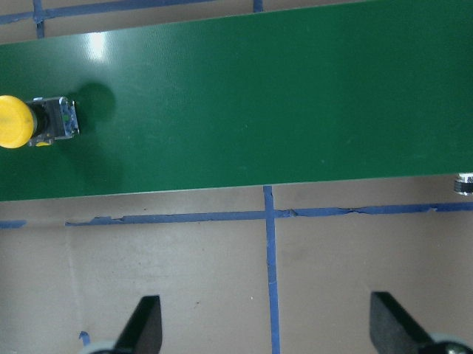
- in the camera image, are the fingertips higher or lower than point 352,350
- Higher
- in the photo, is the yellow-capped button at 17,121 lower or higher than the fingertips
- Higher
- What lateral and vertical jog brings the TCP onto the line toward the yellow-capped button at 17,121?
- Left: 18.3 centimetres; up: 8.9 centimetres
